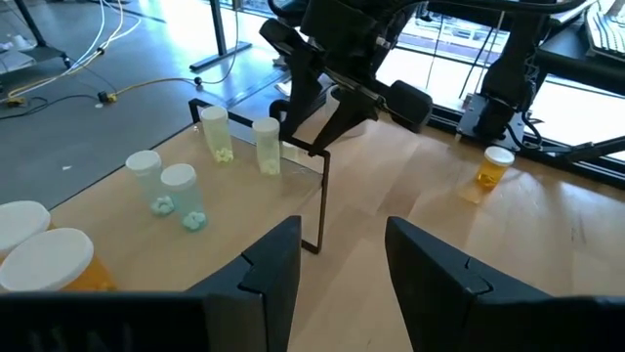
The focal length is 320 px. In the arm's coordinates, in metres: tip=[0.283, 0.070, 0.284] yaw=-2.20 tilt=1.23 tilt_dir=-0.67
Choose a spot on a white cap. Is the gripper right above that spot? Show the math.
White cap: at (49, 260)
Where the gripper would land: below the image
Error right in the image ≈ -0.167 m
Error up in the image ≈ 0.044 m
Image right, in the arm's axes = (cos(yaw), sin(yaw)) = (cos(-2.20), sin(-2.20)) = (-0.589, -0.808)
Image up, in the arm's axes = (-sin(yaw), cos(yaw)) = (0.808, -0.589)
Move = error right × image right + error up × image up = -0.167 × (-0.589, -0.808) + 0.044 × (0.808, -0.589) = (0.134, 0.109) m
Goal = tip + move = (0.283, 0.070) + (0.134, 0.109) = (0.417, 0.179) m
Distance to move = √(0.134² + 0.109²) = 0.173 m
Lined up (within 0.02 m)? 0.173 ≥ 0.02, so no
